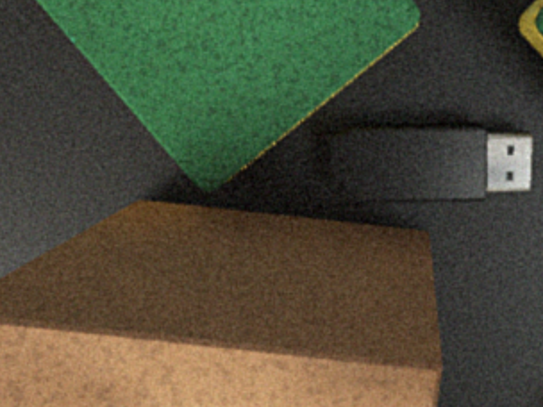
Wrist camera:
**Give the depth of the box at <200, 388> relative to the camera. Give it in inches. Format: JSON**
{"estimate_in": 4.5}

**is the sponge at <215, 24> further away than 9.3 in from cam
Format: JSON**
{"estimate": false}

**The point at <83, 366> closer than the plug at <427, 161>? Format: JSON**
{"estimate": true}

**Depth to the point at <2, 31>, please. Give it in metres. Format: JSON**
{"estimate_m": 0.197}

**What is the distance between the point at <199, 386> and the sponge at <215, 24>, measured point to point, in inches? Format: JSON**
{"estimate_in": 3.3}

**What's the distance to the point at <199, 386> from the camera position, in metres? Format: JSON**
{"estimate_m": 0.113}

